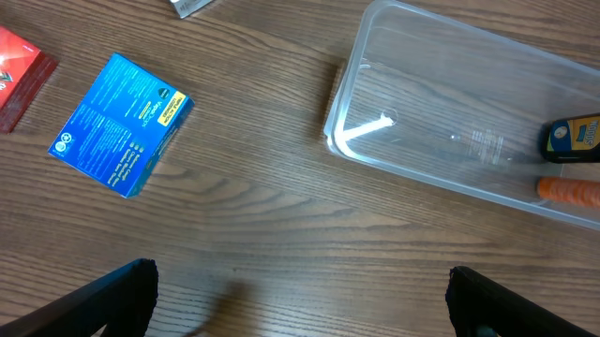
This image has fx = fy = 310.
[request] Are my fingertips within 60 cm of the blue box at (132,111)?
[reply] Yes
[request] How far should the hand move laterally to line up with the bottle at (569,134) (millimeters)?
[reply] Right: 295 mm
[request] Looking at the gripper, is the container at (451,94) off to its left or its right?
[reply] Right
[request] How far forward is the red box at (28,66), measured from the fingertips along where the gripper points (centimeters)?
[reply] About 21.2 cm
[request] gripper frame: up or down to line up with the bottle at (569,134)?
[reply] Down
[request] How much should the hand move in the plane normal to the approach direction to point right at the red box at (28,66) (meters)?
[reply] Left: 0.244 m and up: 0.036 m
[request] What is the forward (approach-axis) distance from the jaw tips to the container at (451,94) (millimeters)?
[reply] About 284 mm
